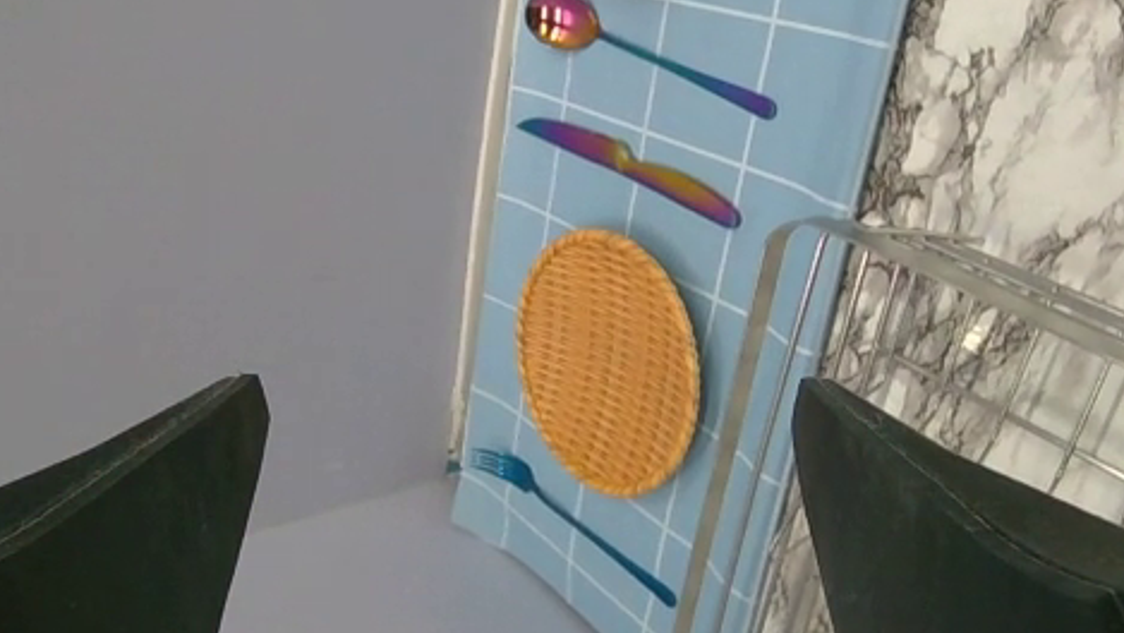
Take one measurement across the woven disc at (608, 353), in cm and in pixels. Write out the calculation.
True size ≈ 17.5 cm
Opposite edges: (608, 233), (608, 492)
Size in pixels = 492 - 233 = 259 px
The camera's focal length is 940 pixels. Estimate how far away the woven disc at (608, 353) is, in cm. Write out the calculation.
Depth = focal length · true size / size in pixels = 940 · 17.5 / 259 = 63.5 cm
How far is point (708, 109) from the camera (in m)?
0.556
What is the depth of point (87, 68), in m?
0.544
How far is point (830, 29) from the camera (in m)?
0.484
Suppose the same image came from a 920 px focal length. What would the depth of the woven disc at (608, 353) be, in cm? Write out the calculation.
Depth = focal length · true size / size in pixels = 920 · 17.5 / 259 = 62.2 cm
